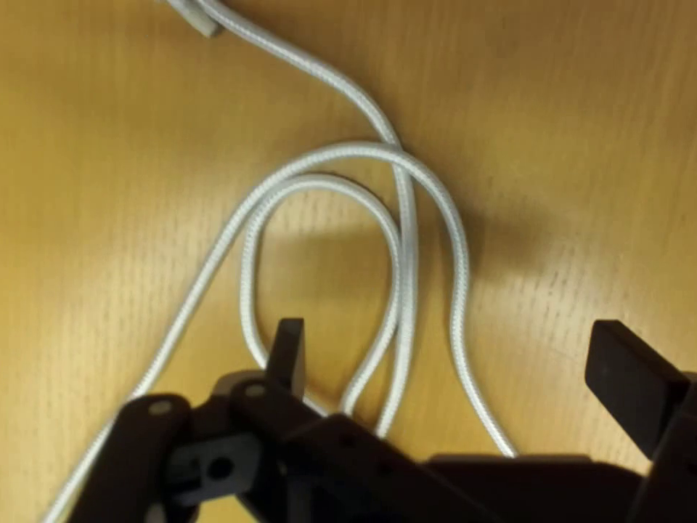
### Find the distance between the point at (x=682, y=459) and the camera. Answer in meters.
0.087

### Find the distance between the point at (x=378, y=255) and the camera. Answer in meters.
0.218

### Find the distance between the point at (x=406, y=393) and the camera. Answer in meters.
0.231

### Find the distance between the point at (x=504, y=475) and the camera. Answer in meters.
0.092

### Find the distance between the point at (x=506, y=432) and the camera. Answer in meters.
0.232

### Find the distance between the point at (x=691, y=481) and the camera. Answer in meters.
0.081

